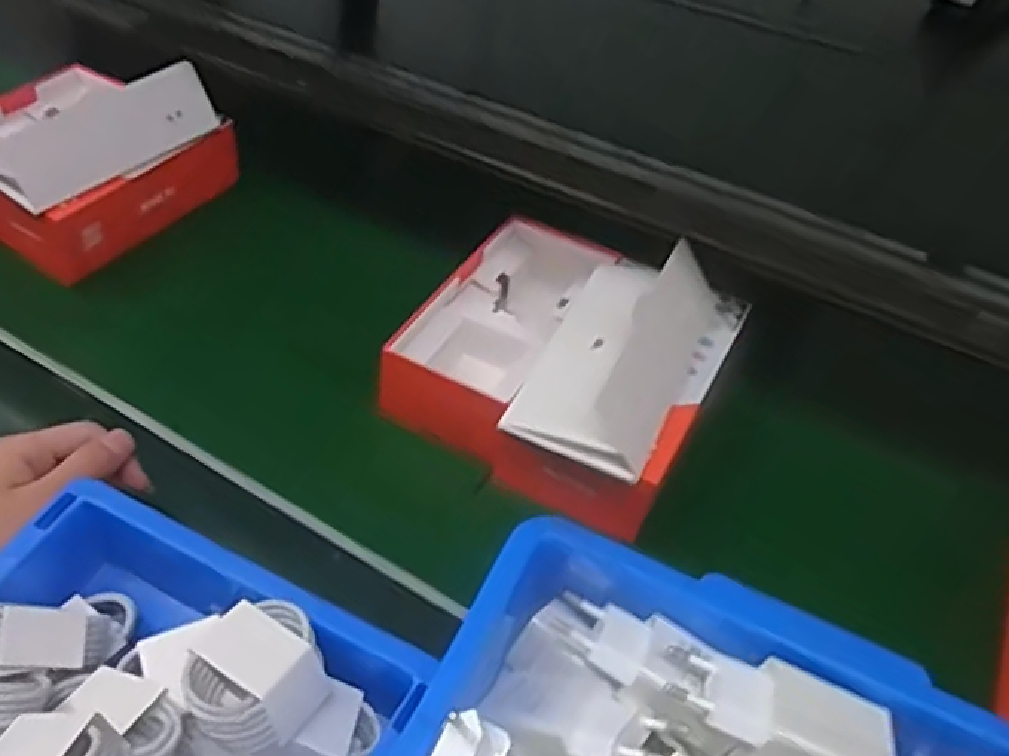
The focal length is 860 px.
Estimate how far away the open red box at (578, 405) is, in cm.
54.1
